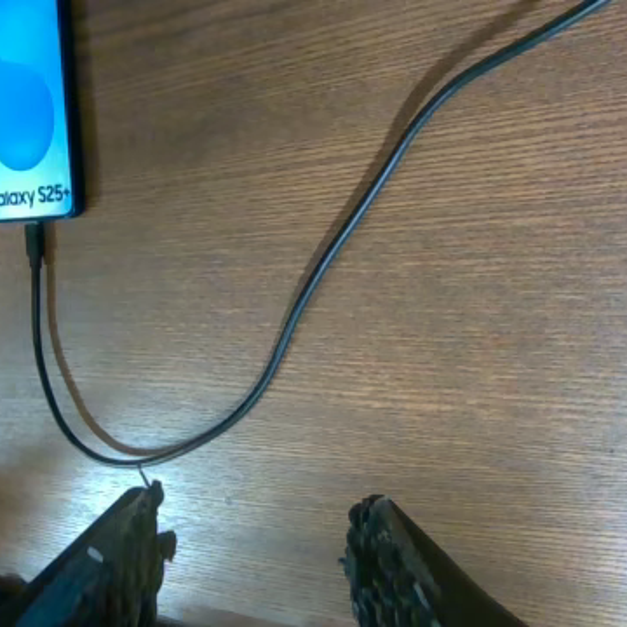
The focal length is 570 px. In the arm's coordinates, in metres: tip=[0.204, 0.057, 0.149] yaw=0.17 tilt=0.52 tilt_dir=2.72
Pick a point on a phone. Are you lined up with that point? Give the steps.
Phone: at (16, 28)
Where the gripper would land: (428, 346)
Error right in the image ≈ -0.220 m
Error up in the image ≈ 0.154 m
Image right, in the arm's axes = (cos(yaw), sin(yaw)) = (cos(0.17), sin(0.17)) = (0.986, 0.169)
Image up, in the arm's axes = (-sin(yaw), cos(yaw)) = (-0.169, 0.986)
Move = error right × image right + error up × image up = -0.220 × (0.986, 0.169) + 0.154 × (-0.169, 0.986) = (-0.243, 0.115) m
New position = tip + move = (0.204, 0.057) + (-0.243, 0.115) = (-0.039, 0.172) m
Distance to move = √((-0.243)² + 0.115²) = 0.269 m
Lined up (within 0.02 m)? 0.269 ≥ 0.02, so no
